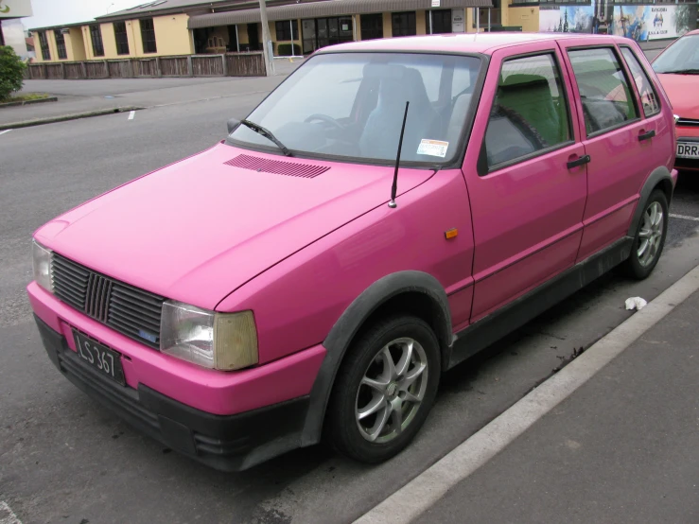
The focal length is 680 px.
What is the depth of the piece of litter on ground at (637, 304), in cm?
461.7
